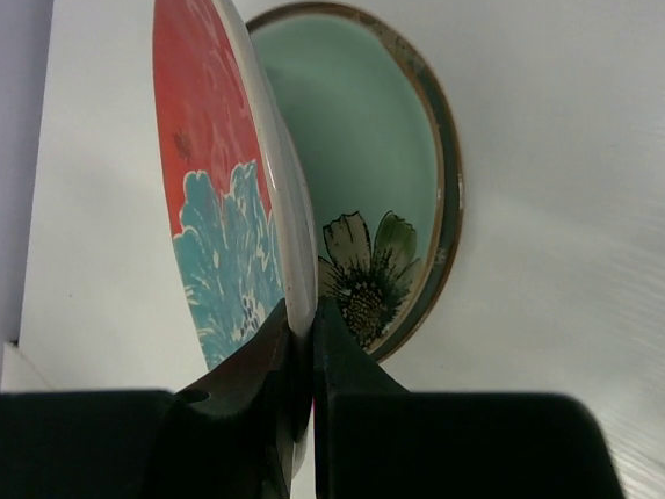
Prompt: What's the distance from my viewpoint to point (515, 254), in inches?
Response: 9.2 inches

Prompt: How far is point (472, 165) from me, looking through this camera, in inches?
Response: 9.5 inches

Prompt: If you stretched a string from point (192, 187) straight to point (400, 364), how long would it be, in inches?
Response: 6.2 inches

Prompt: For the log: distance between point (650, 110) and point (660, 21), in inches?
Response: 1.5 inches

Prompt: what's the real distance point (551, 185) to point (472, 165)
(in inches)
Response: 1.6 inches

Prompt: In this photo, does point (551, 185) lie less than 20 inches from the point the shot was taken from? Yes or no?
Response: yes

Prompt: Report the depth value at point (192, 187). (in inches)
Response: 8.5 inches

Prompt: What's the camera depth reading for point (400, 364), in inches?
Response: 10.8 inches

